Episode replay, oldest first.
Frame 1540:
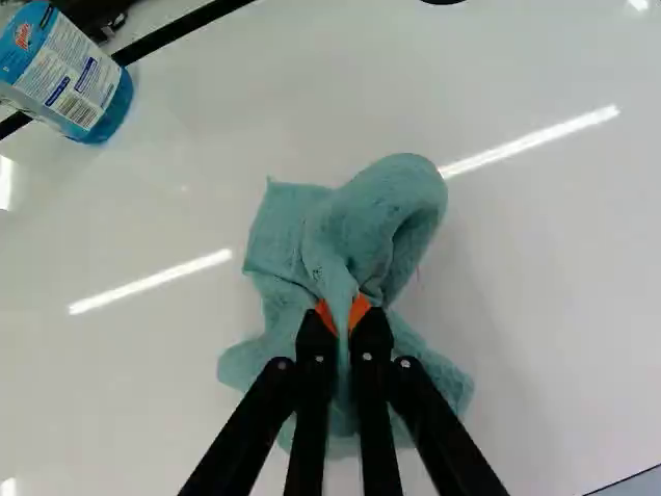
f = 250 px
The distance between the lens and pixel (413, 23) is 27.8 cm.
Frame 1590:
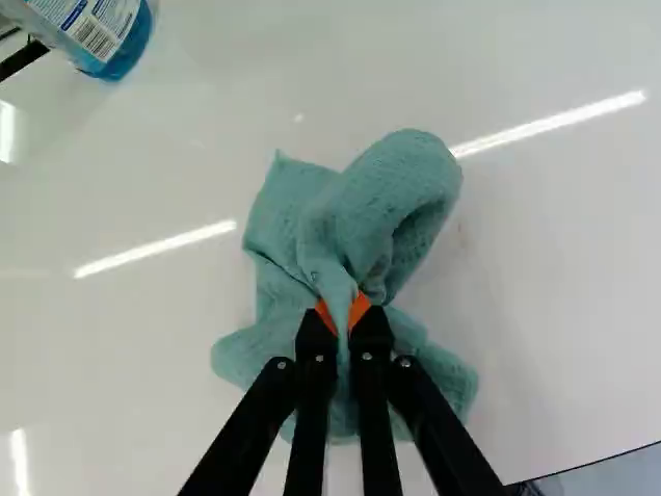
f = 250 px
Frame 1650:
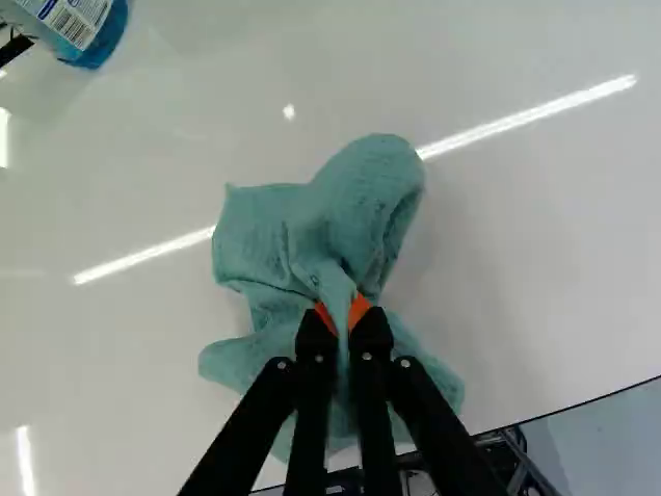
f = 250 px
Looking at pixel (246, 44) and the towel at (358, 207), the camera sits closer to the towel at (358, 207).
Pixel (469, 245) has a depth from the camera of 19.8 cm.
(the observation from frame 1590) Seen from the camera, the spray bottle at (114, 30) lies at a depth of 26.8 cm.
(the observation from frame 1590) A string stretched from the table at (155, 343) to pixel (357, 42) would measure 35.3 cm.
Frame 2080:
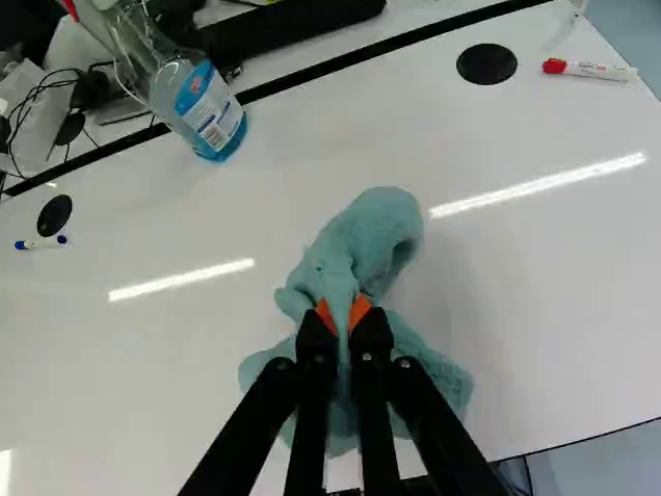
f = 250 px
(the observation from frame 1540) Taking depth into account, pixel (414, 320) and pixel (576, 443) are 14.6 cm apart.
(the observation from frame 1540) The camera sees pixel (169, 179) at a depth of 29.3 cm.
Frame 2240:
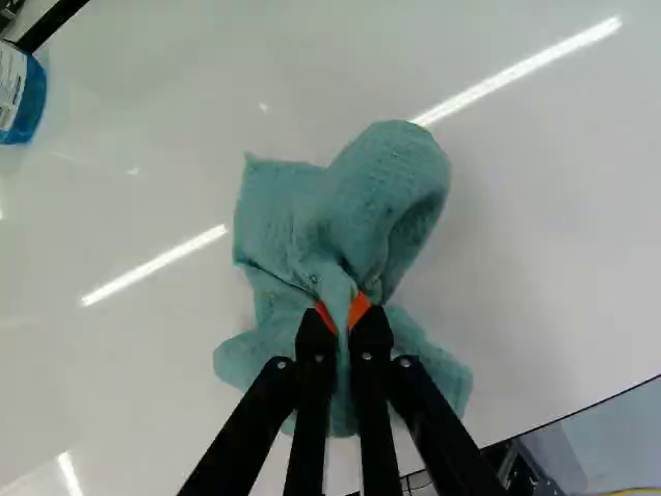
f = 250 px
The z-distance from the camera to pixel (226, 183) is 24.1 cm.
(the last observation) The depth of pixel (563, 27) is 18.3 cm.
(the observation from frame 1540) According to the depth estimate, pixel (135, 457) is 22.6 cm from the camera.
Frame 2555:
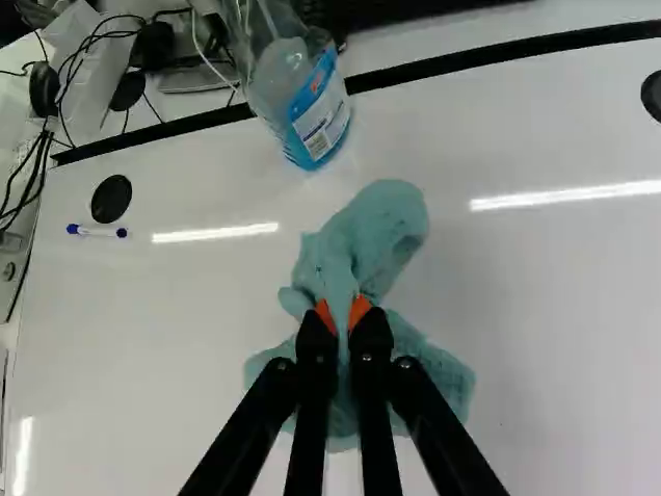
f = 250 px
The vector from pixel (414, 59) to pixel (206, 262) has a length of 42.2 cm.
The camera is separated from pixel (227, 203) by 38.5 cm.
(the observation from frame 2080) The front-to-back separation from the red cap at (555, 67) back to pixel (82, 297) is 6.7 cm.
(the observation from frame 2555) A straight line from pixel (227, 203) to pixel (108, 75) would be 36.7 cm long.
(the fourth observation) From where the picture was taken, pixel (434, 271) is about 30.7 cm away.
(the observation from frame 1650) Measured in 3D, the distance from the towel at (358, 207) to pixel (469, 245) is 11.5 cm.
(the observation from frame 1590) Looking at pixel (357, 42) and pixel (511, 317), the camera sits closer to pixel (511, 317).
